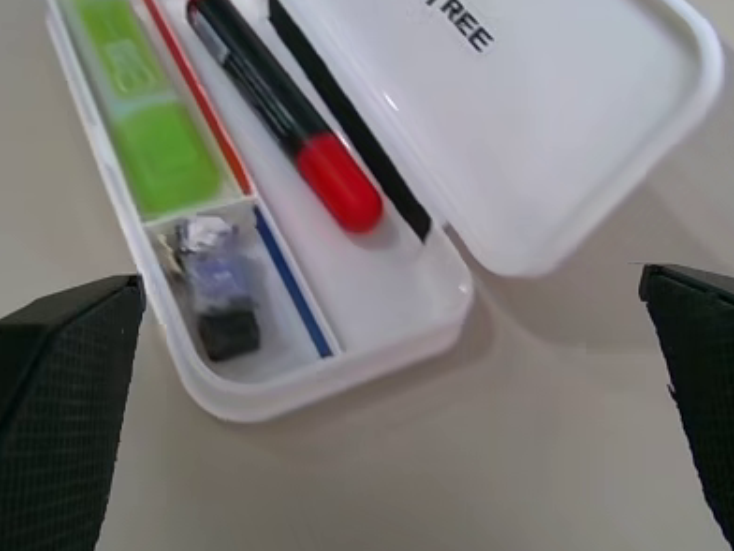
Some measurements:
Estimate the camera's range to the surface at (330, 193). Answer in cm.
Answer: 24.4
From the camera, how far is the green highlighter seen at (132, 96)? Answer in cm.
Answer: 25.6
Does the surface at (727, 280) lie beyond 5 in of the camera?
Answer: nope
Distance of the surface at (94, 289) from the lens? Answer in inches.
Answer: 3.6
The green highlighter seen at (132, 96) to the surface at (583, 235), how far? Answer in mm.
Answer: 160
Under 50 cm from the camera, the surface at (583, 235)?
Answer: yep
